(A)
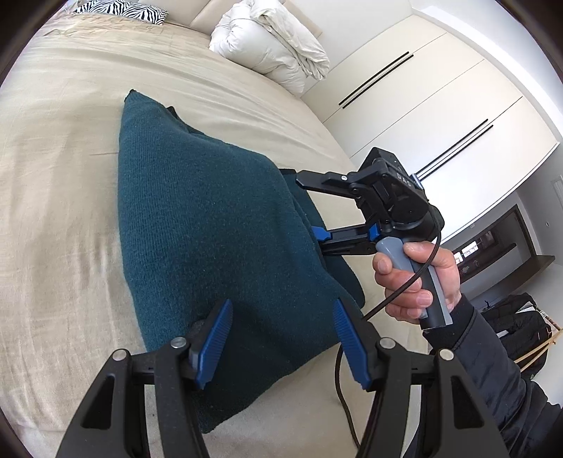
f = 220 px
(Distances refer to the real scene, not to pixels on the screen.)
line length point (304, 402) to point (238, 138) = 39.0 centimetres
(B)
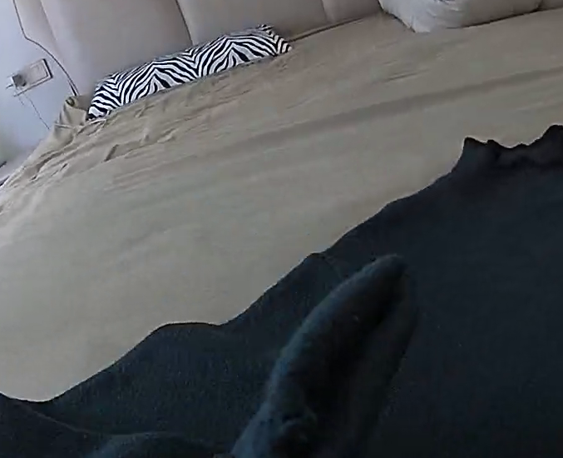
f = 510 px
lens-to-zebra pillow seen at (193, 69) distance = 141.4 centimetres
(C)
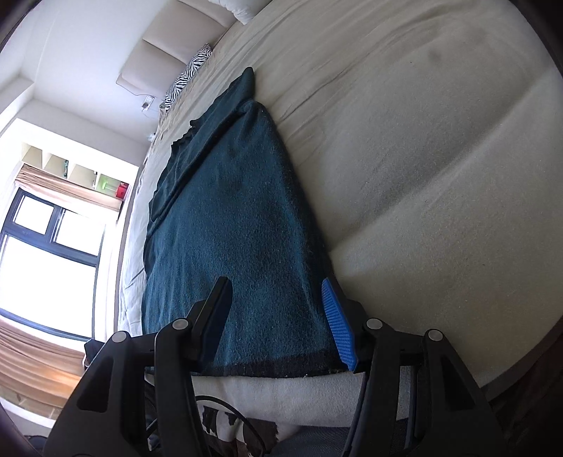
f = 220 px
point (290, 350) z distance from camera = 14.1 centimetres
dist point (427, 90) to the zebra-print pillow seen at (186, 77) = 175.6 centimetres
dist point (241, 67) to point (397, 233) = 56.6 centimetres
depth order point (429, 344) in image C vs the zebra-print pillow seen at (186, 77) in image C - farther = the zebra-print pillow seen at (186, 77) in image C
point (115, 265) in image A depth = 11.5 centimetres
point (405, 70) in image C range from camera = 13.6 centimetres
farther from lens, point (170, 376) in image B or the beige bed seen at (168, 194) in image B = the beige bed seen at (168, 194) in image B
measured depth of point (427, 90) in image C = 11.9 centimetres
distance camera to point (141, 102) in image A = 15.3 centimetres
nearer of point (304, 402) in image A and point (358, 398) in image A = point (304, 402) in image A
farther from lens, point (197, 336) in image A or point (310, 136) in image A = point (310, 136) in image A
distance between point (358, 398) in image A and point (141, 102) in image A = 42.5 centimetres
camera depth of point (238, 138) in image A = 34.0 centimetres
